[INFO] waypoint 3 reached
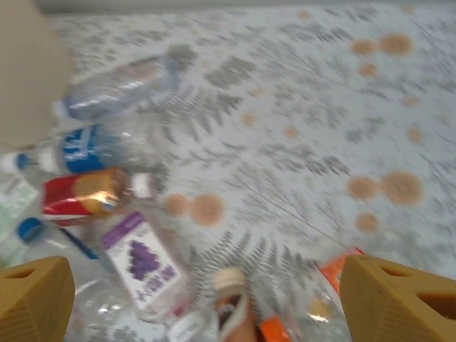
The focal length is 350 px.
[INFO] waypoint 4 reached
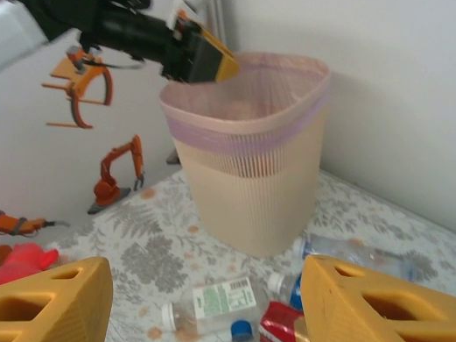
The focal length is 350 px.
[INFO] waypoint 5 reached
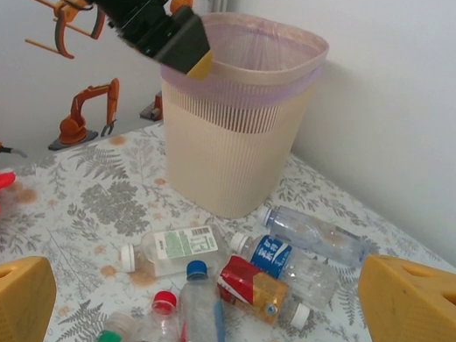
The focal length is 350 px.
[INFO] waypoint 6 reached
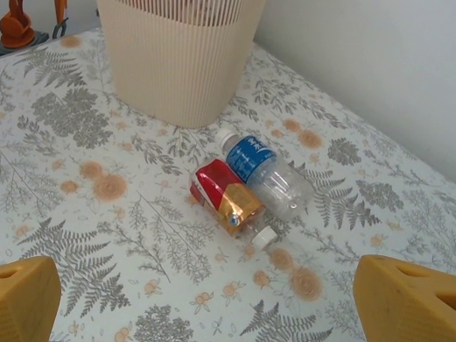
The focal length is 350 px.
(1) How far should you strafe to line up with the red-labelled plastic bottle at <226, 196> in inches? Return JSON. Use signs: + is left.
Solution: {"left_in": -1.0}
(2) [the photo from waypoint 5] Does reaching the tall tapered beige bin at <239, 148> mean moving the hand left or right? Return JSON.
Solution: {"value": "right"}
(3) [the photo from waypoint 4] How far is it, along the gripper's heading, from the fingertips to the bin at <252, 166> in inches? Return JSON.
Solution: {"value_in": 14.7}
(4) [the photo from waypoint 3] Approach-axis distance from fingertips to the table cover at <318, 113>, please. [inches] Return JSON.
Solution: {"value_in": 13.4}
